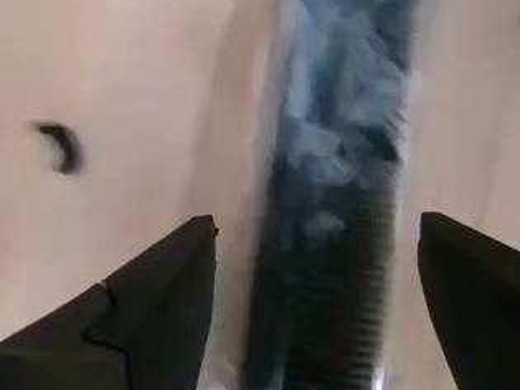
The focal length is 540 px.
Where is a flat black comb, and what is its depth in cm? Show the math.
Position in the image: (330, 124)
Edges: (270, 160), (399, 173)
Apparent span = sqrt((399 - 270)**2 + (173 - 160)**2) = 130 px
True span ~ 2.8 cm
Depth = focal length * true span / apparent span = 540 * 2.8 / 130 = 11.6 cm
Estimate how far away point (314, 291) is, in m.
0.11
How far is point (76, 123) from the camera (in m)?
0.13
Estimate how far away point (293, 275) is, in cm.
11.4
